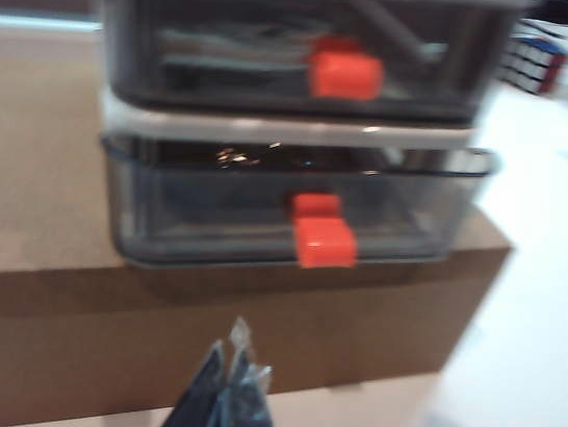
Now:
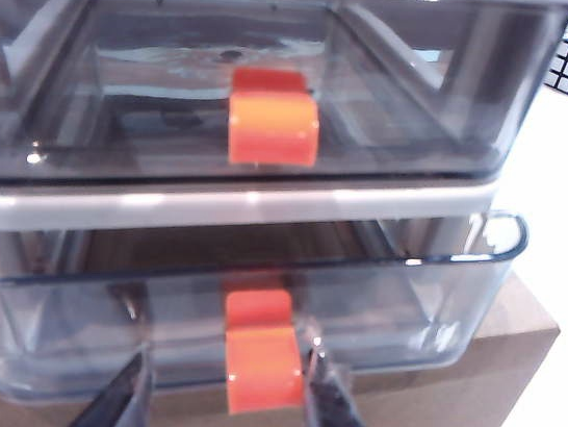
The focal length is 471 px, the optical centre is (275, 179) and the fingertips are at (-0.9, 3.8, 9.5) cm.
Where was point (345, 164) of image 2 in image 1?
[380, 107]
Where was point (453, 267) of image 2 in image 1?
[450, 178]
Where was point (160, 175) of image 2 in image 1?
[259, 107]
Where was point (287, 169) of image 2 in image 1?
[343, 107]
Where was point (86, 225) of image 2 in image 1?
[209, 138]
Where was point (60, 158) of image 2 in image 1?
[194, 89]
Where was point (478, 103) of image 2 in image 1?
[465, 71]
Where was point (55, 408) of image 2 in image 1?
[161, 280]
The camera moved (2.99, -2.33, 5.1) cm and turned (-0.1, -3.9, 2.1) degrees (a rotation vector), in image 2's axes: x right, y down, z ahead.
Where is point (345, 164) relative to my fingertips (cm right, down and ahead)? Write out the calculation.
Match in image 1: (380, 107)
Lens distortion: small
With the camera's turn undone = (380, 107) rotated by (0.1, 3.9, -2.1) degrees = (411, 100)
Parallax in x = 411 − 345 = 66 px
Pixels from centre = 411 − 275 = 136 px
Depth = (focal length × move right − pixels from centre × move ahead) / parallax = (471 × 2.99 − 136 × 5.1) / 66 = (1408.29 − 693.6) / 66 = 714.69 / 66 = 10.8 cm
Right of the camera = (x − centre x) × depth / focal length = (345 − 275) × 10.8 / 471 = 1.6 cm
Down from the camera = (y − centre y) × depth / focal length = (164 − 179) × 10.8 / 471 = -0.3 cm
Offset = (right, down, depth) − fingertips = (1.6, -0.3, 10.8) − (-0.9, 3.8, 9.5) = (2.5, -4.1, 1.3) cm
Between the fingers? no
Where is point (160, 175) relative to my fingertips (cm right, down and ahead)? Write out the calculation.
Match in image 1: (259, 107)
Lens distortion: small
With the camera's turn undone = (259, 107) rotated by (0.1, 3.9, -2.1) degrees = (288, 106)
Parallax in x = 288 − 160 = 128 px
Pixels from centre = 288 − 275 = 13 px
Depth = (focal length × move right − pixels from centre × move ahead) / parallax = (471 × 2.99 − 13 × 5.1) / 128 = (1408.29 − 66.3) / 128 = 1341.99 / 128 = 10.5 cm
Right of the camera = (x − centre x) × depth / focal length = (160 − 275) × 10.5 / 471 = -2.6 cm
Down from the camera = (y − centre y) × depth / focal length = (175 − 179) × 10.5 / 471 = -0.1 cm
Offset = (right, down, depth) − fingertips = (-2.6, -0.1, 10.5) − (-0.9, 3.8, 9.5) = (-1.7, -3.9, 1.0) cm
Between the fingers? no
